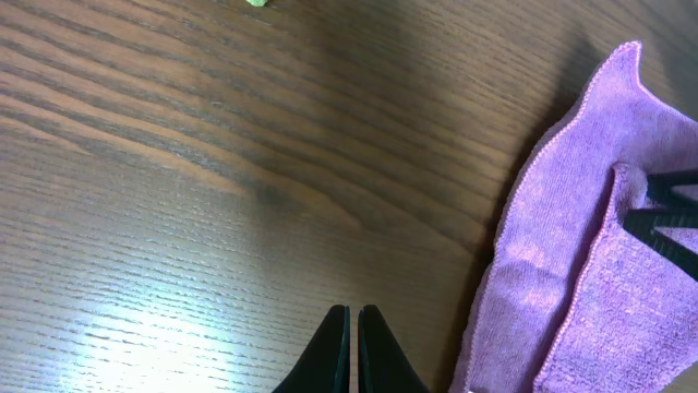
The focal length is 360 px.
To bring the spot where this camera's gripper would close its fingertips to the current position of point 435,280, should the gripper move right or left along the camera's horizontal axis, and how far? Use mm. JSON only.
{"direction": "right", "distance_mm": 51}

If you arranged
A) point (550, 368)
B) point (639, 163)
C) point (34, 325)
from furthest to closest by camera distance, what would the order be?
point (639, 163) → point (550, 368) → point (34, 325)

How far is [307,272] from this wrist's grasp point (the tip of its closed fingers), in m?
0.097

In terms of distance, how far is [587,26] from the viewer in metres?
0.248

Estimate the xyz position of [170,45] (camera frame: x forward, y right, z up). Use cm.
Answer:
(17.2, -8.9, 7.4)

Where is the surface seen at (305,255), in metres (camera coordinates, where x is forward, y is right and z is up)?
(0.189, -0.025, -0.031)

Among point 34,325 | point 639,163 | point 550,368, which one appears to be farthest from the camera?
point 639,163

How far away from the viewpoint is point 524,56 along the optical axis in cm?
23.1

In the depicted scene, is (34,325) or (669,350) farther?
(669,350)

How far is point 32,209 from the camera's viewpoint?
15.5cm

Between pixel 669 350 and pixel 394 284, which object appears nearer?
pixel 394 284

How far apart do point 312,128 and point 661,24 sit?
0.285 meters

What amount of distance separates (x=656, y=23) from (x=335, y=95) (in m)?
0.262

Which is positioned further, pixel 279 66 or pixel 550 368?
pixel 550 368

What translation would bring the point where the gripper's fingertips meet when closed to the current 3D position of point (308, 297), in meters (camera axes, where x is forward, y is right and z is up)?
(0.094, -0.023, -0.020)

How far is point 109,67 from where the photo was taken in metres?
0.164

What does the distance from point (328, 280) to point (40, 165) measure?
0.472ft

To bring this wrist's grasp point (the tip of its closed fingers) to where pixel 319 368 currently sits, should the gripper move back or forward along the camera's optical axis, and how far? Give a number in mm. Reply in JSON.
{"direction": "back", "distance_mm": 34}

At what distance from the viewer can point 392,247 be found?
20.3 centimetres

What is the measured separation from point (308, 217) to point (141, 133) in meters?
0.090

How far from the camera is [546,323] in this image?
0.231 m

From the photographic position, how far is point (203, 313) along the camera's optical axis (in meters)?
0.174

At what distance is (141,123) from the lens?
16.8cm

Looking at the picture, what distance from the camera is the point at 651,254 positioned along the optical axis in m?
0.246

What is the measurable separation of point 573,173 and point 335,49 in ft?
0.577

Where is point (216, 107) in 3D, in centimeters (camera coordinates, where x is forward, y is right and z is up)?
(17.8, -6.8, 4.5)
